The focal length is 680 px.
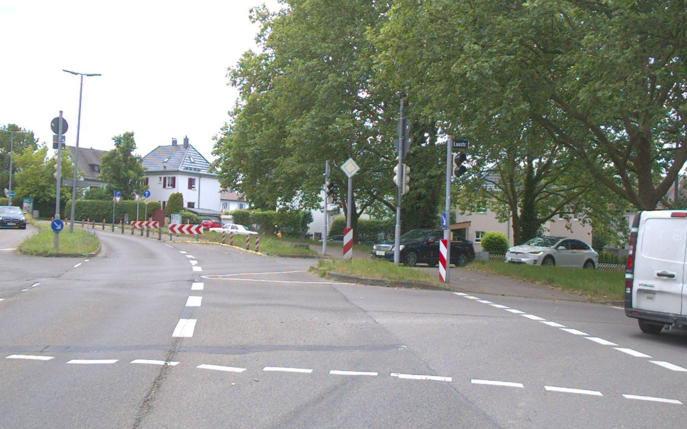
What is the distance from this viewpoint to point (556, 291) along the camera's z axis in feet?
55.9

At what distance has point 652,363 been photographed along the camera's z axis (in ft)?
27.3

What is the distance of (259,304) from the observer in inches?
469

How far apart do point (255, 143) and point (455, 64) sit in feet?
76.4

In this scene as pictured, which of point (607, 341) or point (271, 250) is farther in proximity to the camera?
point (271, 250)

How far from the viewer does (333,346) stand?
27.1 feet

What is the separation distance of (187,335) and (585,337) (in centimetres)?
563

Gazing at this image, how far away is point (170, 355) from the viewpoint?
24.6 feet

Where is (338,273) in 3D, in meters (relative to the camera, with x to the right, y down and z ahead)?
(-0.12, 1.42, 17.16)

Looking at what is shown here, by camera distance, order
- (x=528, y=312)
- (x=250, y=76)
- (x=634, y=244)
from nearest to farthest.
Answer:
(x=634, y=244) → (x=528, y=312) → (x=250, y=76)

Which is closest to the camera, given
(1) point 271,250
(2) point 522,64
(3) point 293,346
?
(3) point 293,346

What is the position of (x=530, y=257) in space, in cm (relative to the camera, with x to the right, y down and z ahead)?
(798, 175, 2930)

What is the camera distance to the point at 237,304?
11852 mm

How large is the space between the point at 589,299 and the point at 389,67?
8385 millimetres

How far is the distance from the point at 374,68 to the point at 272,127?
2109 centimetres

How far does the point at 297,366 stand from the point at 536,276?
13.8 m

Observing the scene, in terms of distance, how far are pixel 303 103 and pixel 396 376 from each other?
32.4m

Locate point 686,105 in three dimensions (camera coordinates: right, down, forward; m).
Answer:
(7.47, -2.25, 15.02)

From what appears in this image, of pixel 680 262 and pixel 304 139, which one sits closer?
pixel 680 262

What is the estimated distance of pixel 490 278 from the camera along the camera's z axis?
63.5 feet

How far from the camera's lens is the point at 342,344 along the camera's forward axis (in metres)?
8.31

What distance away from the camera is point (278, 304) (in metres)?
12.0

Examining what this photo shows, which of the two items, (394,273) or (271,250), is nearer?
(394,273)
